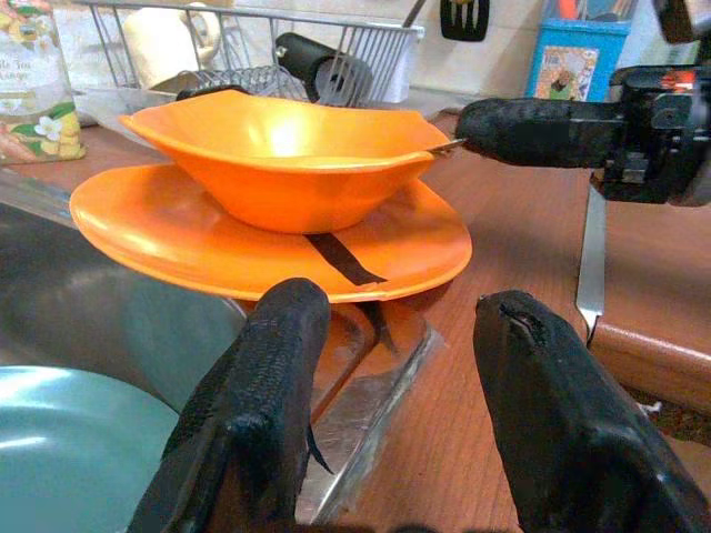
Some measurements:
What's the range from the camera to the dark strip located at (344, 258)? Measure in mm. Reply in plain English.
Answer:
About 245 millimetres.
Quick one: depth of the point at (636, 152)? Measure in mm. Reply in plain English.
Answer:
The camera is 216 millimetres from the point at (636, 152).
How far is it from the dark strip located at (344, 258) over to the point at (336, 391)? Measure in mm. Reply in plain English.
Answer:
About 91 millimetres, straight-line.
in the picture how much farther away the point at (199, 180) is than the point at (453, 488)
Measure in mm. Reply in plain English.
Answer:
About 77 millimetres further away.
Tell me which of the point at (490, 200) and the point at (139, 227) is more distant from the lens. Reply in plain English.
Answer:
The point at (490, 200) is deeper.
Between the point at (66, 380) and the point at (336, 391), which is nearer the lens? Reply in plain English.
Answer:
The point at (336, 391) is closer to the camera.
Roughly how far is the point at (636, 152) from the point at (66, 380) in the actual scene? Measure in mm. Reply in plain English.
Answer:
Somewhere around 355 millimetres.
